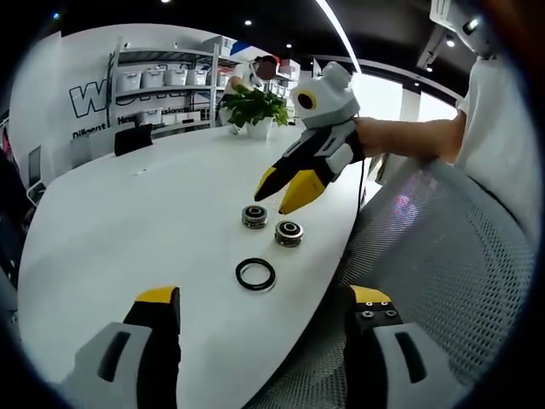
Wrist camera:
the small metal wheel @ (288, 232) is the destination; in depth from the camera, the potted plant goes closer
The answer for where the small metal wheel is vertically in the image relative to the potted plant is down.
